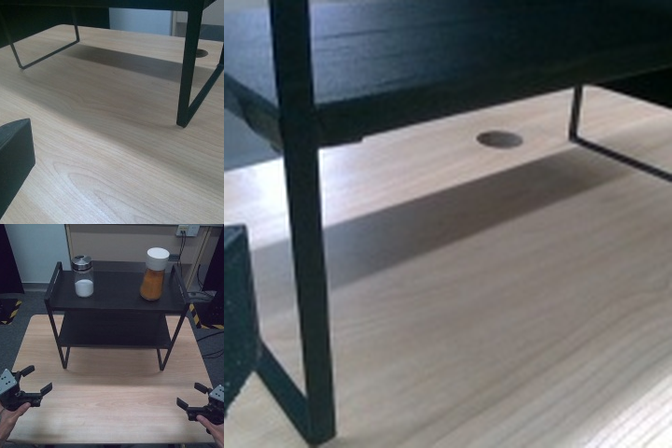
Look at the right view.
The distance between the lens and the rack leg at pixel (301, 224) is 25.4cm.
From the lens, the spot at pixel (578, 302) is about 42.4cm away.
Between the spot at pixel (383, 335) and the spot at pixel (439, 272), the greater distance from the camera belongs to the spot at pixel (439, 272).
The spot at pixel (271, 400) appears at a camera distance of 32.9cm.
Comparing the spot at pixel (483, 414) with the spot at pixel (464, 131), the object at greater depth is the spot at pixel (464, 131).
The 3D distance between the spot at pixel (464, 131) and the spot at pixel (271, 400) comes to 49.4cm.
